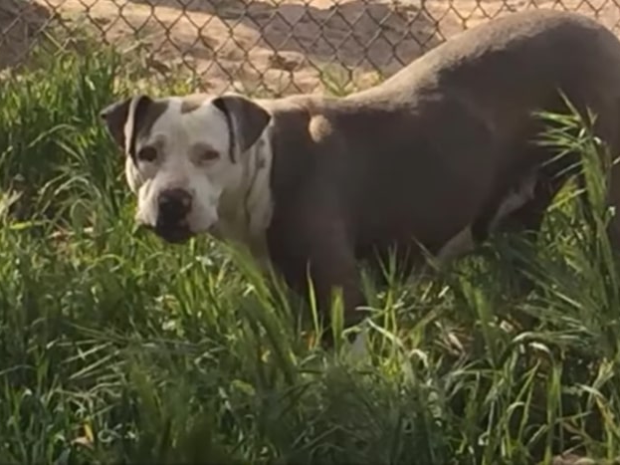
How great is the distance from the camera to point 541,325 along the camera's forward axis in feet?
11.9

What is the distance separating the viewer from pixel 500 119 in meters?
4.09

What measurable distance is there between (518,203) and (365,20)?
11.1 ft

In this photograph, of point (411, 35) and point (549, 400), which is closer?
point (549, 400)

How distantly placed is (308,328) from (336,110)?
0.56 m

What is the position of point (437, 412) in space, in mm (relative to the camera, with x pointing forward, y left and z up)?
(3201, -217, -307)

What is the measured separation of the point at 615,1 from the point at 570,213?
3.07 m

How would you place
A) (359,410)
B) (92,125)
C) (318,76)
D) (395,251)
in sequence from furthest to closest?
(318,76)
(92,125)
(395,251)
(359,410)

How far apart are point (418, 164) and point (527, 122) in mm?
276

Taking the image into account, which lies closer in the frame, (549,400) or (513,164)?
(549,400)

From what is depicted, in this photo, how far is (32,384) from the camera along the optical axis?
11.4 feet

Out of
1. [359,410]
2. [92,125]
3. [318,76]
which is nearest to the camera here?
[359,410]

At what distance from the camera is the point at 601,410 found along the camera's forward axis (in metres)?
3.33

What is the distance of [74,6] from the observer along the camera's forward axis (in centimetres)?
713

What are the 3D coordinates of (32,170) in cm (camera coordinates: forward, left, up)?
(474, 70, 16)

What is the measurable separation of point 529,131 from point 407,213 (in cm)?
34

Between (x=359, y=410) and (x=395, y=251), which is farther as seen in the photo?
(x=395, y=251)

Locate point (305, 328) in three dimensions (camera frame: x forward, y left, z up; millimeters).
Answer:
(3668, 10, -186)

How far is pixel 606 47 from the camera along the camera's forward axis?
4165mm

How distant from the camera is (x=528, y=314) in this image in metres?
3.65

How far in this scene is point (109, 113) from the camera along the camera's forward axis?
12.4 ft

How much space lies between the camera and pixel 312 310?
3674mm

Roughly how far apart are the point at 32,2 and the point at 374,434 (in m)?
4.02
